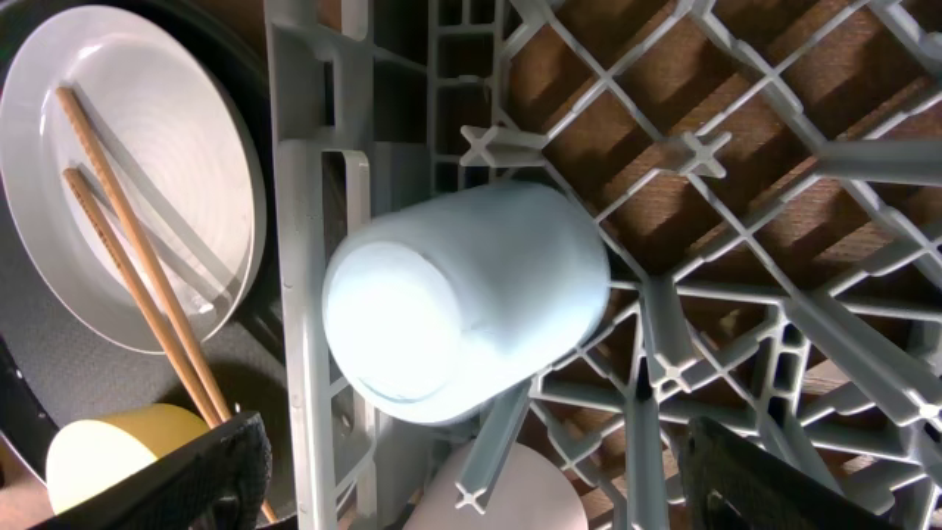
As pictured, are the gripper fingers to the left or the right of the dishwasher rack near (300, 221)?
right
If the robot picked up the blue cup near (464, 308), would it need to carry it left or right to reach the dishwasher rack near (300, 221)?
left
Vertical direction only, in the image: which way is the dishwasher rack near (300, 221) from the blue cup near (464, 308), up or down?
up
